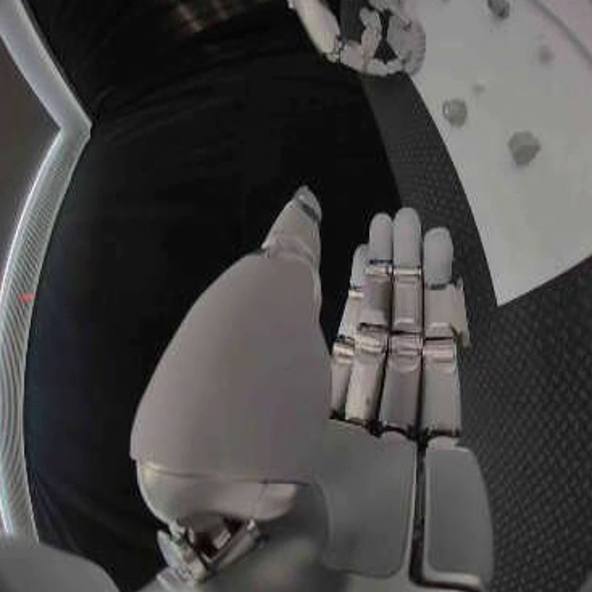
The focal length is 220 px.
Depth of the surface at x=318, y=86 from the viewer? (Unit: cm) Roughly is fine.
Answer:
~102 cm.
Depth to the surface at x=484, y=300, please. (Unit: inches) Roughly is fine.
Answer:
~7 in.
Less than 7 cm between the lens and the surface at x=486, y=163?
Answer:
No.
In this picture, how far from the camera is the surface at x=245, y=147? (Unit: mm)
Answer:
~869 mm.
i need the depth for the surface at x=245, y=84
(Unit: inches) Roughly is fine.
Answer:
~43 in.
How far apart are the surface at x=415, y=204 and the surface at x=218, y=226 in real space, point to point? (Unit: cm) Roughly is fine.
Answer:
~65 cm.
